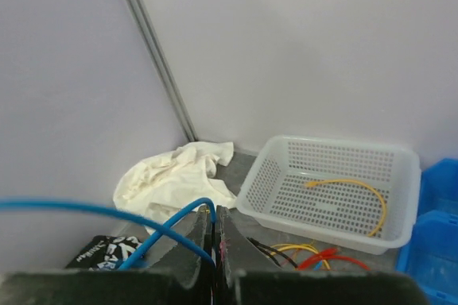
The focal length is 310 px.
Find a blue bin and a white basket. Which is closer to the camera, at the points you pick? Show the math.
Blue bin: pixel (436, 258), depth ≈ 59.7 cm
White basket: pixel (337, 213), depth ≈ 72.5 cm
Depths: 59.7 < 72.5
Answer: blue bin
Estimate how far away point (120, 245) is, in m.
0.761
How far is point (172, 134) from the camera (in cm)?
105.6
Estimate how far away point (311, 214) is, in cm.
74.3
